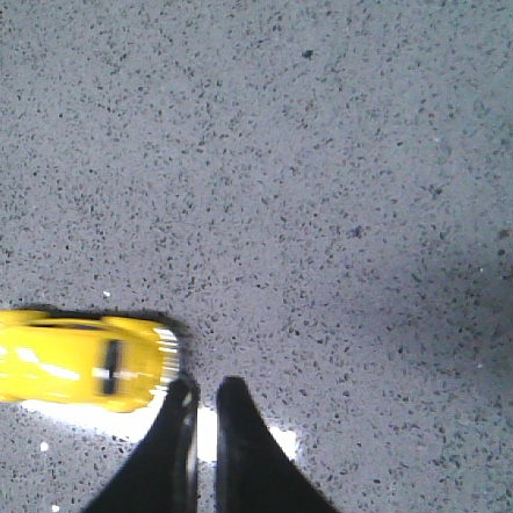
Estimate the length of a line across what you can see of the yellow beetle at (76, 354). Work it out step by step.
Real span ≈ 4.1 cm
Edges: (73, 402), (80, 318)
Span in pixels = √((80 − 73)² + (402 − 318)²) = 84 px
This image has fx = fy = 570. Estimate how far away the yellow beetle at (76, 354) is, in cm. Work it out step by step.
Depth = focal length × real span ÷ span in pixels = 570 × 4.1 ÷ 84 = 27.8 cm
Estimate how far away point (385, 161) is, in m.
0.264
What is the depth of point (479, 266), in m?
0.247
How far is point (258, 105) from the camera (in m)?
0.287
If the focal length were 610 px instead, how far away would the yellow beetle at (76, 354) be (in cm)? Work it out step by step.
Depth = focal length × real span ÷ span in pixels = 610 × 4.1 ÷ 84 = 29.8 cm
